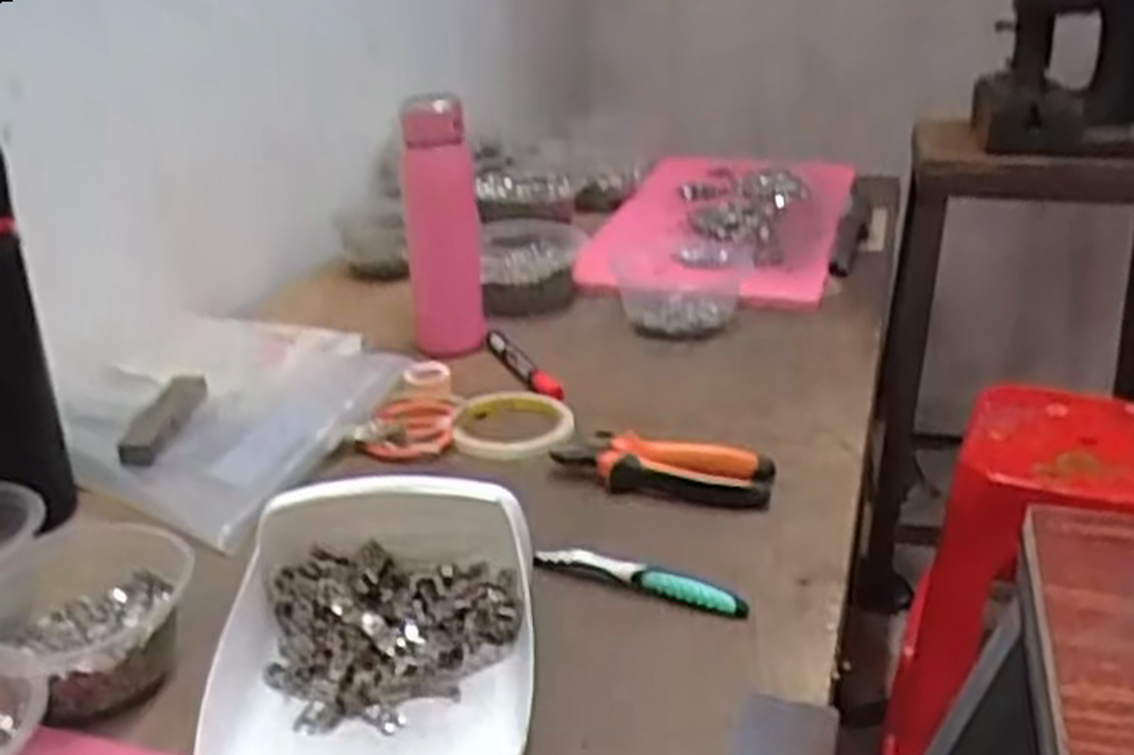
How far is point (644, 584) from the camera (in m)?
0.644
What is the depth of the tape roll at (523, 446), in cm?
85.3
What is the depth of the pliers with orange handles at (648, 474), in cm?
76.3
